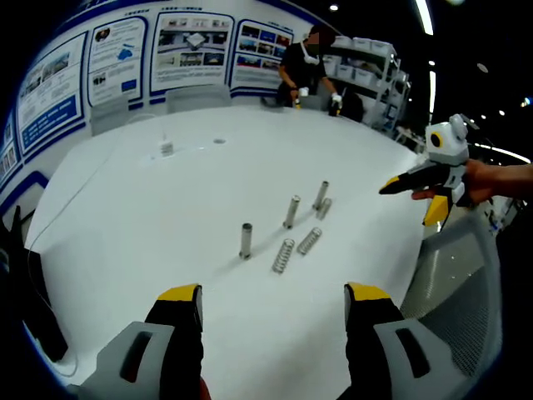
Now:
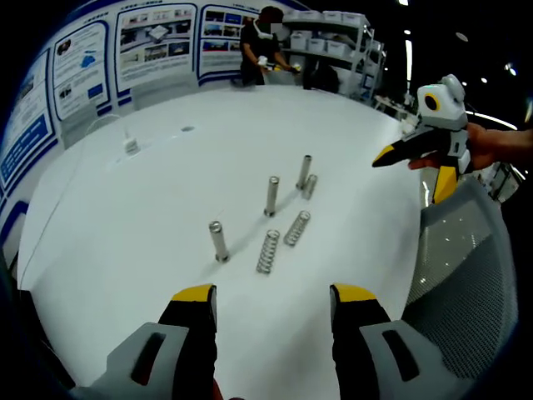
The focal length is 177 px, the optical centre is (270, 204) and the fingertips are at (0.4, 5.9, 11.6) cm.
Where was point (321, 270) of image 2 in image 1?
[328, 278]
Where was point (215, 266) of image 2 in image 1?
[237, 261]
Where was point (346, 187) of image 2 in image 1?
[356, 211]
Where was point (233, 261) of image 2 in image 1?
[253, 259]
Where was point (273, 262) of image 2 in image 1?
[286, 264]
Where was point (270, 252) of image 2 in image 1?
[285, 256]
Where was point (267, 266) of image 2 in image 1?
[281, 267]
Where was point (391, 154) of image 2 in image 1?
[396, 184]
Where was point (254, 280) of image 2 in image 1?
[269, 278]
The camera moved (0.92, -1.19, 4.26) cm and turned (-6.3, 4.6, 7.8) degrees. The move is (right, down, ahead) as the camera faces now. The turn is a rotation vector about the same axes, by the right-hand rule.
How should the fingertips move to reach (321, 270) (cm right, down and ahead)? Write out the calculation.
In image 1: (328, 278)
Lens distortion: too large to triangulate
Depth: about 18.8 cm
Right of the camera: about 5.9 cm
Down from the camera: about 7.6 cm
Offset = (right, down, depth) - fingertips = (5.9, 7.6, 18.8) - (0.4, 5.9, 11.6) = (5.5, 1.7, 7.2) cm
Would closing now pinch that exact spot? no
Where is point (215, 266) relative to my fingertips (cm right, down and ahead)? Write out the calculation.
In image 1: (237, 261)
Lens distortion: too large to triangulate
Depth: about 18.0 cm
Right of the camera: about -6.1 cm
Down from the camera: about 6.8 cm
Offset = (right, down, depth) - fingertips = (-6.1, 6.8, 18.0) - (0.4, 5.9, 11.6) = (-6.5, 0.9, 6.4) cm
Would closing now pinch that exact spot? no
